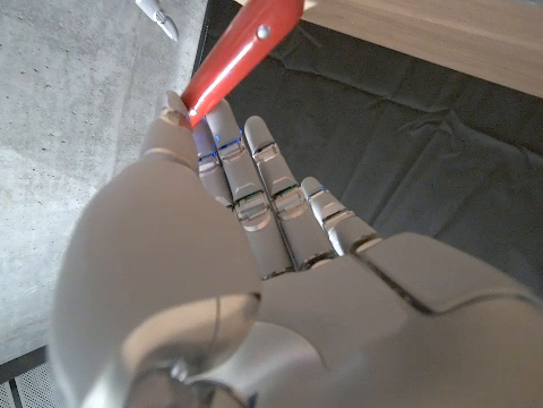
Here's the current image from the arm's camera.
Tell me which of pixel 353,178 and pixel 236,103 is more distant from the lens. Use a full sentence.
Between pixel 353,178 and pixel 236,103, the object deeper in the scene is pixel 236,103.
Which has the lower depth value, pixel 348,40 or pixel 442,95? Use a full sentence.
The nearer to the camera, of pixel 348,40 and pixel 442,95, is pixel 442,95.
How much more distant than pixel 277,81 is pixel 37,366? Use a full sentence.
The difference in camera distance, pixel 37,366 minus pixel 277,81, is 38.1 cm.
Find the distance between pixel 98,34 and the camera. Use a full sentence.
Pixel 98,34 has a depth from the camera of 71.1 cm.
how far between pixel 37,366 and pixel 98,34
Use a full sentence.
The distance separating pixel 37,366 and pixel 98,34 is roughly 142.0 cm.
